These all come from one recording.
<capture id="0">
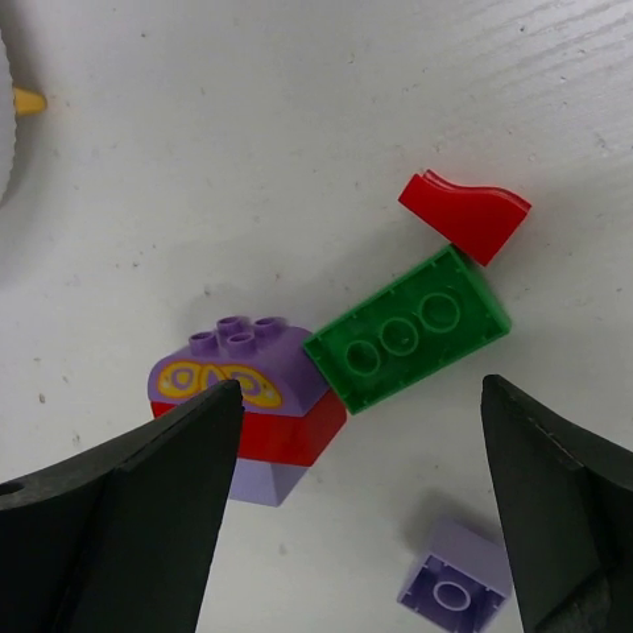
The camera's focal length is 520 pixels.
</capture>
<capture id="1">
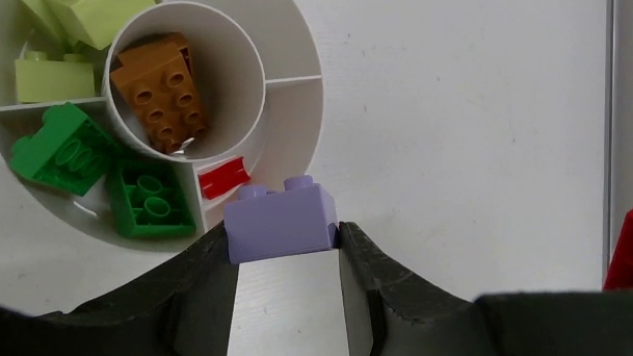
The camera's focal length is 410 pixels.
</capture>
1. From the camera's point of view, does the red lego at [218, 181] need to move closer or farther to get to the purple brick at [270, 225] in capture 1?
closer
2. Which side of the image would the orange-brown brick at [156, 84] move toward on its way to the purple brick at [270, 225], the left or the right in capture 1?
right
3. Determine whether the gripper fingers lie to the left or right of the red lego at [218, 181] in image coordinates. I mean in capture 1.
right
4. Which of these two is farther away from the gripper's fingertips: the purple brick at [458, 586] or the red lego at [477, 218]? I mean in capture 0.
the purple brick
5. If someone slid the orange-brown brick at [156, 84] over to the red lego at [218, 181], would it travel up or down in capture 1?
down
